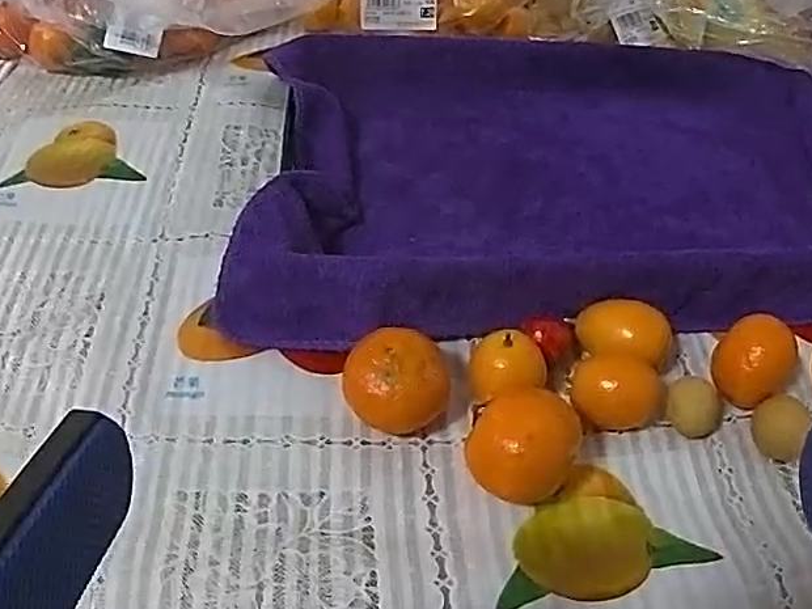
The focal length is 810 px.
Query: Which sits closer to the frame's right border: the larger orange located at (x=521, y=440) or the large orange located at (x=398, y=381)?
Result: the larger orange
Query: In this photo, which way should my eyes move to go from the larger orange located at (x=521, y=440) to the large orange located at (x=398, y=381), right or left?
Result: left
